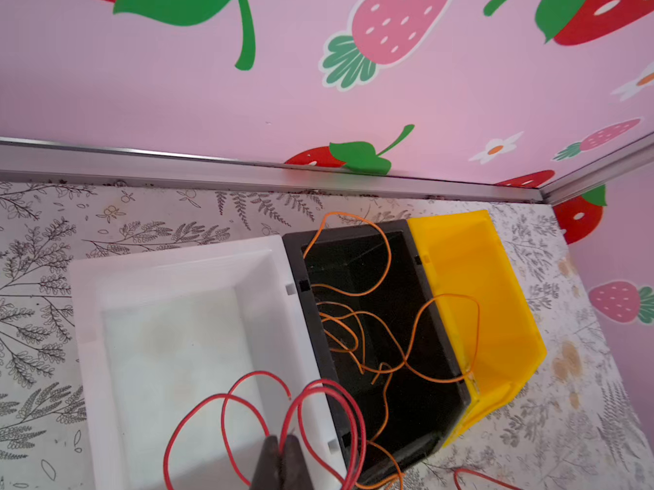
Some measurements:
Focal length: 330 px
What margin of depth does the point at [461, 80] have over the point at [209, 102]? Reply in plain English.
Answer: Roughly 7.2 cm.
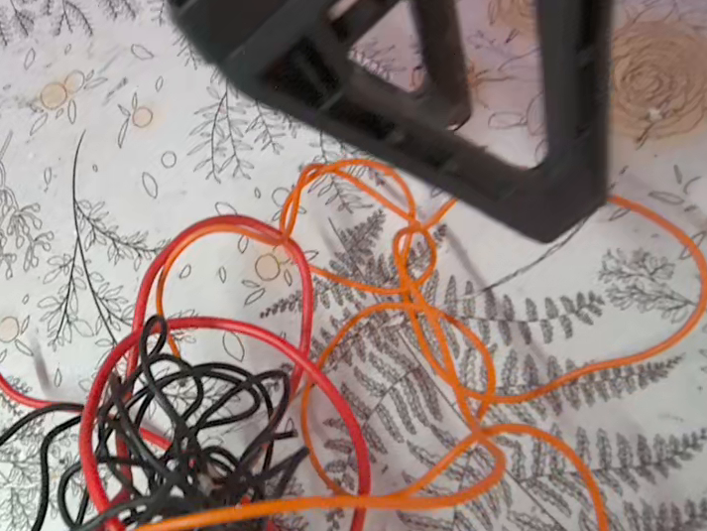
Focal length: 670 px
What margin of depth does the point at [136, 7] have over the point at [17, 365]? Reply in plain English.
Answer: Roughly 5.9 cm.
